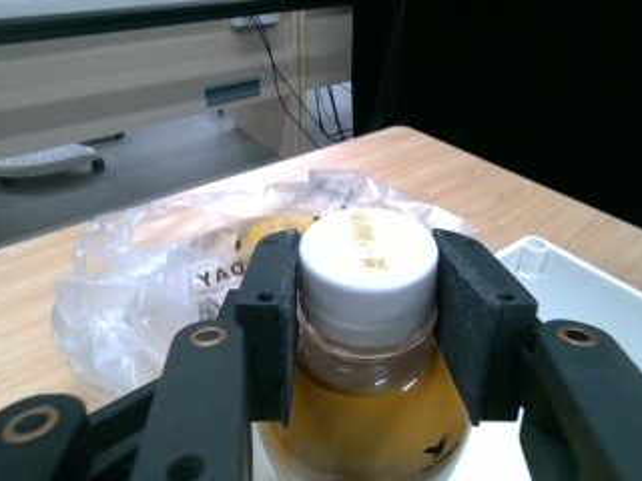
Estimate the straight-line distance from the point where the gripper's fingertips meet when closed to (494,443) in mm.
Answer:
240

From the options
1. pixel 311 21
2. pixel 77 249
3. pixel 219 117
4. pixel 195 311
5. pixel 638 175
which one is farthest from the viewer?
pixel 219 117

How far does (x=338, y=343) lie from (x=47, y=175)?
2083 millimetres

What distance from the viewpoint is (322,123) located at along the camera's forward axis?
1871 millimetres

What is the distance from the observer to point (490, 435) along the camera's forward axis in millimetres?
291

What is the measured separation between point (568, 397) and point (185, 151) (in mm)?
2068

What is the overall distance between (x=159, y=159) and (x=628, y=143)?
170.6cm

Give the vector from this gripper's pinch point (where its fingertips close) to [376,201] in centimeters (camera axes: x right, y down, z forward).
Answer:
(4.1, -4.3, 28.4)

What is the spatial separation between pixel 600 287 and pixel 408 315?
290 millimetres

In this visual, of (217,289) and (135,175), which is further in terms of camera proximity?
(135,175)

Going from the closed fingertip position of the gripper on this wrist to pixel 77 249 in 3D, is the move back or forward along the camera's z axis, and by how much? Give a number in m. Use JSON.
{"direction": "forward", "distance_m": 0.184}

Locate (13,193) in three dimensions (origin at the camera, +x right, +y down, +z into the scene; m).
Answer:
(-1.203, -0.185, 1.685)

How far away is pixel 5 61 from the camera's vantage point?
1134mm

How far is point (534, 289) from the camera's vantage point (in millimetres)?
344

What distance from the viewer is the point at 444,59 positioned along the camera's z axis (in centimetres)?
151.9

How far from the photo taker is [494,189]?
55.8 centimetres

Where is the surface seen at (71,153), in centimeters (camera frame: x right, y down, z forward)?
(-98.1, -34.3, 169.9)

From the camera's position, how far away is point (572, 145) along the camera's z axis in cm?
124.6

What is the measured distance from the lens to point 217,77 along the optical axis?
4.838ft

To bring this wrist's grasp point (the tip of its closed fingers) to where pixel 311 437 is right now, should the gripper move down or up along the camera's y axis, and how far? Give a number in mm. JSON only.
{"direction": "down", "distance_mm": 29}

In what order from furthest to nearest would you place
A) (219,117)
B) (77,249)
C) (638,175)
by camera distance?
1. (219,117)
2. (638,175)
3. (77,249)

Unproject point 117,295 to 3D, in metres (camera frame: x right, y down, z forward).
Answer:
(-0.130, 0.035, 0.276)

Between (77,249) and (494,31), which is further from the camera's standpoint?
(494,31)

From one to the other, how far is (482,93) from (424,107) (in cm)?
22.8

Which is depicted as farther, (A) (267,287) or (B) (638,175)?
(B) (638,175)

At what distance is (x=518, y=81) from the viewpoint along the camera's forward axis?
4.339 ft

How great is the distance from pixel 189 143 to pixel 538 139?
4.857 ft
